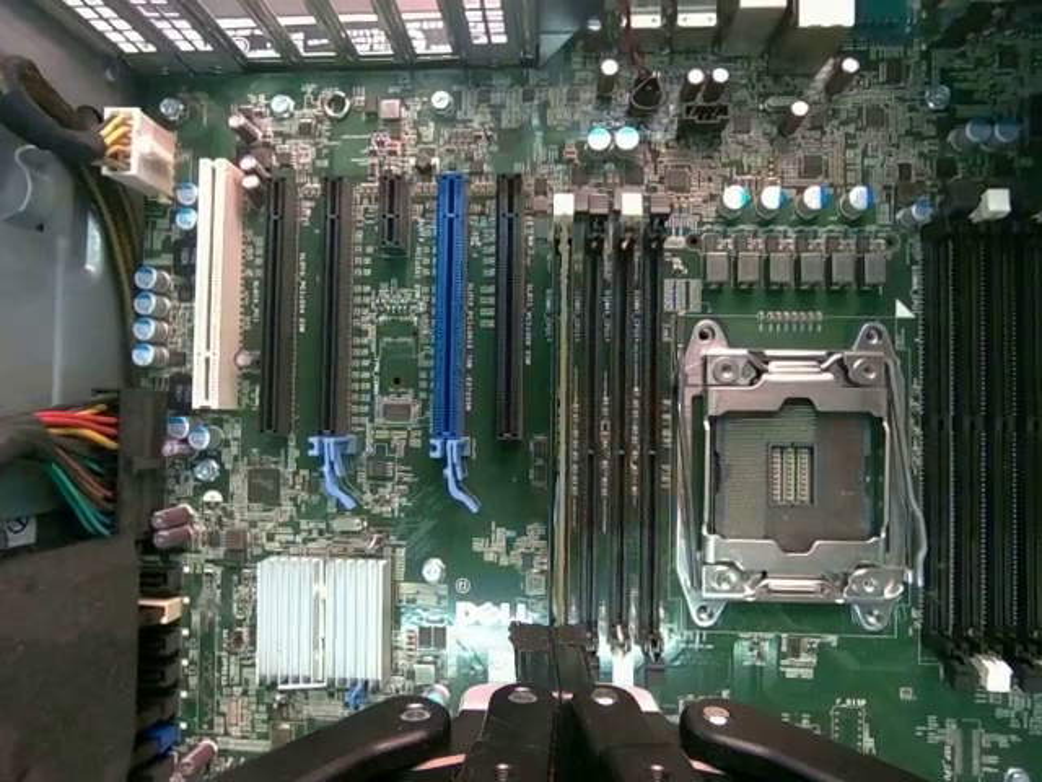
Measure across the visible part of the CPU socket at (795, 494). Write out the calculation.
Physical size ≈ 8.4 cm
Opposite edges: (793, 602), (798, 351)
Size in pixels = sqrt((798 - 793)^2 + (602 - 351)^2) = 251 px
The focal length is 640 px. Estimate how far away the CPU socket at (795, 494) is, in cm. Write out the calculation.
Depth = focal length * physical size / size in pixels = 640 * 8.4 / 251 = 21.4 cm
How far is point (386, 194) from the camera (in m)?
0.221
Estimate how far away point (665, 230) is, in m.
0.210
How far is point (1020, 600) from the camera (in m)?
0.213
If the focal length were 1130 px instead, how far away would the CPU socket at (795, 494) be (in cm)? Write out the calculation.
Depth = focal length * physical size / size in pixels = 1130 * 8.4 / 251 = 37.8 cm
